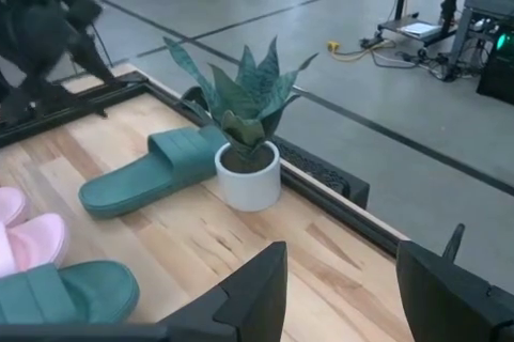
fingers to the pink slide at (5, 250) forward along the approach axis (mm): 228
end effector lateral offset to the pink slide at (5, 250) (mm): 339 to the left
